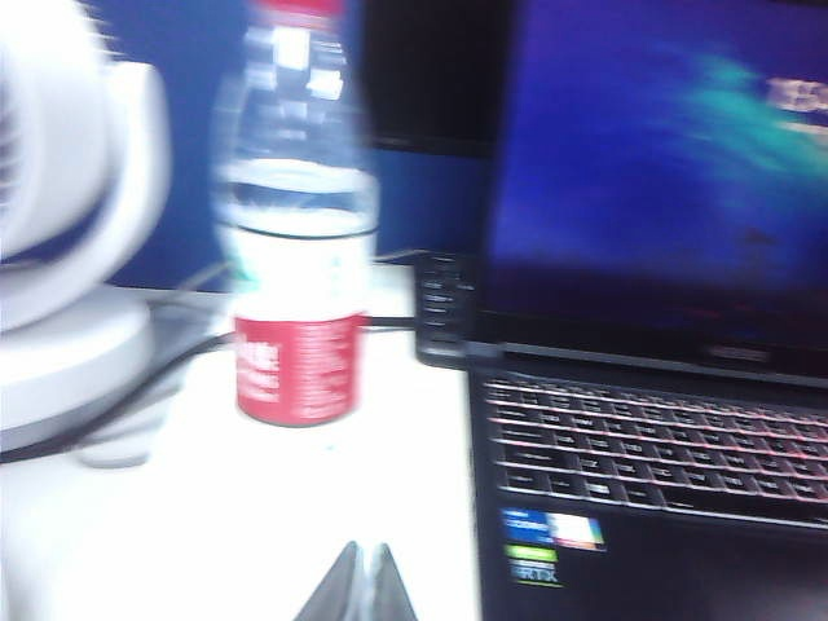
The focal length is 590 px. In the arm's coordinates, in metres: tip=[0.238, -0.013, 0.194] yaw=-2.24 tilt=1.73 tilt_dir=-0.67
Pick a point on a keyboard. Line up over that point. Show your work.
Keyboard: pixel (656, 452)
Spot straight below the gripper: below the picture
Offset right in the picture ≈ 0.140 m
Offset up in the picture ≈ 0.195 m
Picture right, in the arm's axes = (cos(yaw), sin(yaw)) = (cos(-2.24), sin(-2.24)) = (-0.620, -0.784)
Picture up, in the arm's axes = (-sin(yaw), cos(yaw)) = (0.784, -0.620)
Move = offset right × picture right + offset up × picture up = 0.140 × (-0.620, -0.784) + 0.195 × (0.784, -0.620) = (0.066, -0.231) m
Goal = tip + move = (0.238, -0.013) + (0.066, -0.231) = (0.304, -0.244) m
Distance to move = √(0.066² + (-0.231)²) = 0.240 m
Lined up before the move (within 0.02 m)? 0.240 ≥ 0.02, so no
